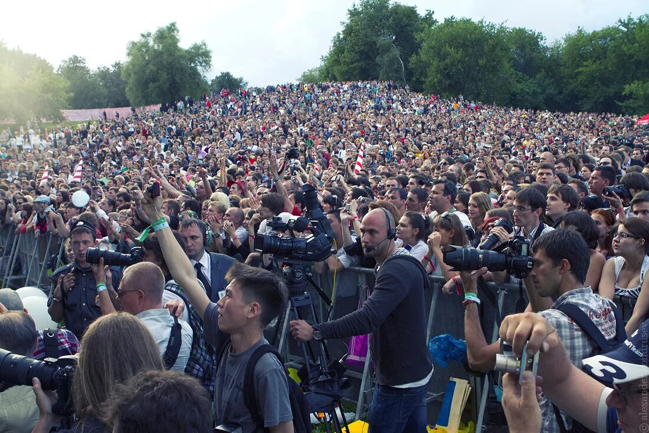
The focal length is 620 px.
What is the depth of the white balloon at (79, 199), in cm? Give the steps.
Endpoints: (71, 199), (90, 199)
Physical span ≈ 30.8 cm
Apparent span = 90 − 71 = 19 px
Depth = focal length × physical span / apparent span = 620 × 30.8 / 19 = 1005.1 cm
